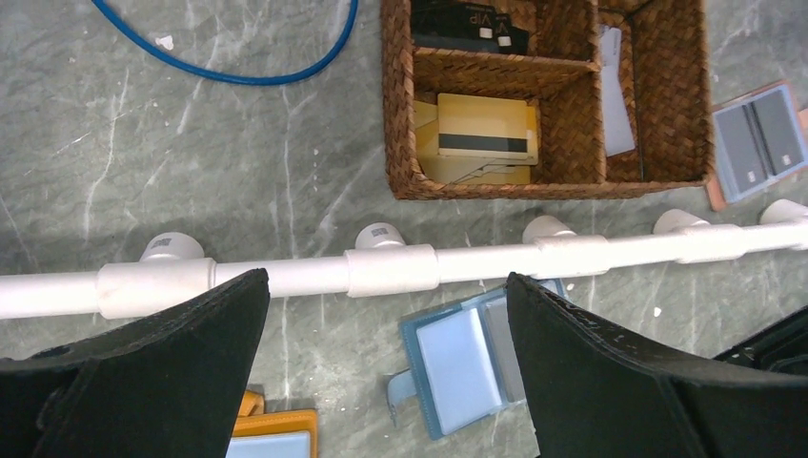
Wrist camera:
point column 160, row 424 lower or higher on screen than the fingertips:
lower
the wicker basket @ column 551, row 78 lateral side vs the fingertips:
right
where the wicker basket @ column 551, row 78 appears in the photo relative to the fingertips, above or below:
above
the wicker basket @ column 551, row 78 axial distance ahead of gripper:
23.0 cm
